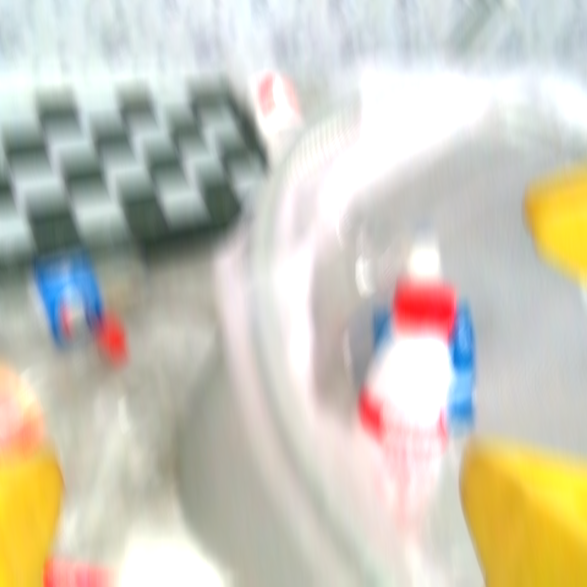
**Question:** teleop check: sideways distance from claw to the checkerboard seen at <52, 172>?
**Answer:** 18.5 cm left.

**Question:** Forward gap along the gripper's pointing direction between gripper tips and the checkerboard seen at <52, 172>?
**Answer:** 36.0 cm.

